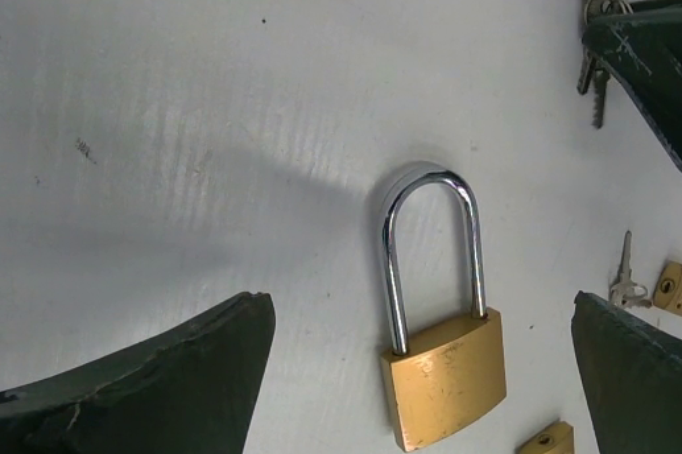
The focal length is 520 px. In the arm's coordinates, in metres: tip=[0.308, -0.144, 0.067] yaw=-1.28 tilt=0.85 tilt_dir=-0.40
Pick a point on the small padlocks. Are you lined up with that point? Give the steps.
Small padlocks: pixel (678, 288)
Spot straight below the gripper: (340, 262)
Gap right in the image ≈ 0.216 m
Gap up in the image ≈ -0.050 m
Image right, in the arm's axes = (cos(yaw), sin(yaw)) = (cos(-1.28), sin(-1.28)) = (0.287, -0.958)
Image up, in the arm's axes = (-sin(yaw), cos(yaw)) = (0.958, 0.287)
Move = gap right · image right + gap up · image up = 0.216 · (0.287, -0.958) + (-0.050) · (0.958, 0.287) = (0.014, -0.221) m
Goal = tip + move = (0.308, -0.144) + (0.014, -0.221) = (0.322, -0.365) m
Distance to move = √(0.014² + (-0.221)²) = 0.221 m
Lined up (within 0.02 m)? 0.221 ≥ 0.02, so no
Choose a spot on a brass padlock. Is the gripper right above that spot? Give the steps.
Brass padlock: pixel (445, 382)
Spot straight below the gripper: (340, 262)
Gap right in the image ≈ 0.038 m
Gap up in the image ≈ -0.054 m
Image right, in the arm's axes = (cos(yaw), sin(yaw)) = (cos(-1.28), sin(-1.28)) = (0.287, -0.958)
Image up, in the arm's axes = (-sin(yaw), cos(yaw)) = (0.958, 0.287)
Move = gap right · image right + gap up · image up = 0.038 · (0.287, -0.958) + (-0.054) · (0.958, 0.287) = (-0.041, -0.052) m
Goal = tip + move = (0.308, -0.144) + (-0.041, -0.052) = (0.267, -0.196) m
Distance to move = √((-0.041)² + (-0.052)²) = 0.066 m
Lined up (within 0.02 m)? 0.066 ≥ 0.02, so no
